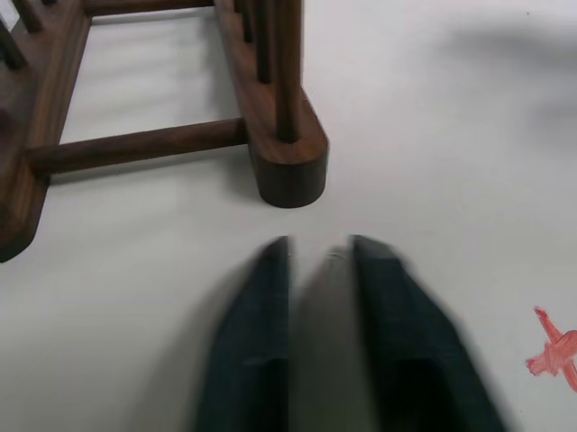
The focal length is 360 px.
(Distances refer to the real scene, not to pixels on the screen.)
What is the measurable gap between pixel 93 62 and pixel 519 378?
0.739 feet

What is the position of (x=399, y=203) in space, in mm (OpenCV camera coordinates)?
(38, -5, 120)

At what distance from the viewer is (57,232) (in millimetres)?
112

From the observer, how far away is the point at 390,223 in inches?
4.50

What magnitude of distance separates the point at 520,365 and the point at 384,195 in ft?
0.202

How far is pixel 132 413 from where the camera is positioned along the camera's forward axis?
79 mm

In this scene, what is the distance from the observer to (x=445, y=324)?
2.68 inches

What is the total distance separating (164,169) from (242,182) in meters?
0.030

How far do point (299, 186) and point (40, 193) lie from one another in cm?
8.8

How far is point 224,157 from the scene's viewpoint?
0.440ft

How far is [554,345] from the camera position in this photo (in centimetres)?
9.2

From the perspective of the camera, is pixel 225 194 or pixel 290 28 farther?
pixel 225 194

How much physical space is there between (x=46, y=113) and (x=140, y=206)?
6.2 cm

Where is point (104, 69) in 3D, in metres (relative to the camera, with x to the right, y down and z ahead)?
(-0.094, -0.077, 0.182)

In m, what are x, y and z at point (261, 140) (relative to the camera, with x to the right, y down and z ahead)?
(-0.008, -0.024, 0.113)

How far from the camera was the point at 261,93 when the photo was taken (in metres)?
0.129

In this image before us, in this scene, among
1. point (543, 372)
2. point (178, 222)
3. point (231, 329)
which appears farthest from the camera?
point (178, 222)

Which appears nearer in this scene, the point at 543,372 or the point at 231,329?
the point at 231,329

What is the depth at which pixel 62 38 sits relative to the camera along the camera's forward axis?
173mm

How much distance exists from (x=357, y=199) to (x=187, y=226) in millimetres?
56

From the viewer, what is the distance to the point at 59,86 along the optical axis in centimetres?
15.6

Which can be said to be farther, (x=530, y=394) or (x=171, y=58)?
(x=171, y=58)

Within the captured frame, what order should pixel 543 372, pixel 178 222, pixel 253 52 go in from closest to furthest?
1. pixel 543 372
2. pixel 178 222
3. pixel 253 52
